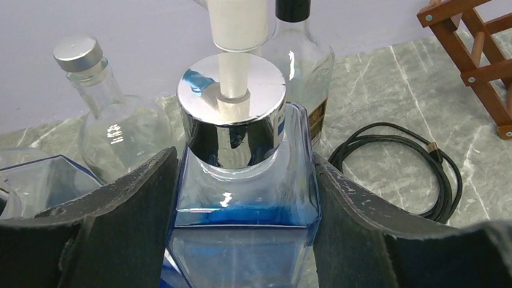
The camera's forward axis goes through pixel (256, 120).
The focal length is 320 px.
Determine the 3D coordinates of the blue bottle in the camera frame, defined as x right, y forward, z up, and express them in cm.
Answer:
(-0.4, 10.4, -3.3)
